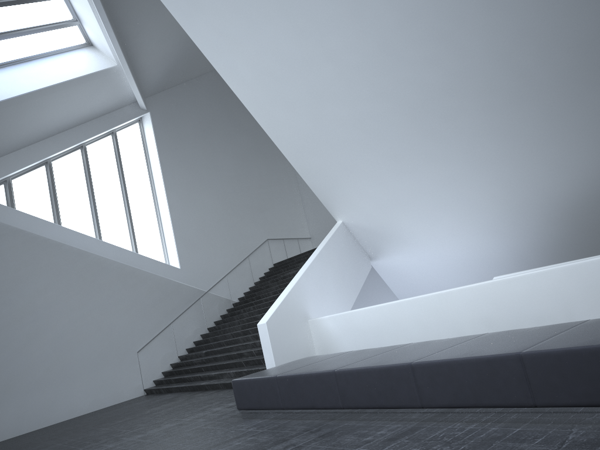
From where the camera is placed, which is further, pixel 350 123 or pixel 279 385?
pixel 350 123

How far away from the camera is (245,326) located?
15.6m

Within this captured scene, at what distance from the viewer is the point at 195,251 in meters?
18.8

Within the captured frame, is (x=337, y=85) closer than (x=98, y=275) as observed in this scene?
Yes

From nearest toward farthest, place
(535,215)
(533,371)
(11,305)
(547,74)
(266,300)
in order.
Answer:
(533,371) → (547,74) → (535,215) → (11,305) → (266,300)

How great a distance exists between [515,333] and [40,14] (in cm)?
1354

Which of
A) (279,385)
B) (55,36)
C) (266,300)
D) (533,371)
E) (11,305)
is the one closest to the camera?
(533,371)

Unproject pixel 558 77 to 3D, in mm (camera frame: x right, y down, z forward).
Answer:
(4079, -2329, 8212)

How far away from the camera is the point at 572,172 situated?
9853 millimetres

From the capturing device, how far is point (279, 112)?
1244cm

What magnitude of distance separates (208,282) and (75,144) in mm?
6470

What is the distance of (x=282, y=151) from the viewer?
14.0m

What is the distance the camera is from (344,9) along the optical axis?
8.92 meters

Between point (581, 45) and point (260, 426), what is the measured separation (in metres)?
7.01

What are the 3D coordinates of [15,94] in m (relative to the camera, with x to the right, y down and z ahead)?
(-7.06, -3.25, 12.90)

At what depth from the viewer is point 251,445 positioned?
577cm

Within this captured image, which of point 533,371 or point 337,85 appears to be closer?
point 533,371

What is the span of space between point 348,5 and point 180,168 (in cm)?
1189

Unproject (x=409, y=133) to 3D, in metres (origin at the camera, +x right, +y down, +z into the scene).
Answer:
(2.32, -1.94, 10.97)

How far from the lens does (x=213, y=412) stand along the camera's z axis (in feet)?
29.0

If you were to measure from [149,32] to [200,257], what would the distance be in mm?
7732

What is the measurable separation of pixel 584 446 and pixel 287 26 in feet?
28.1

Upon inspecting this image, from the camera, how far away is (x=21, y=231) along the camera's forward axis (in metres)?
13.9
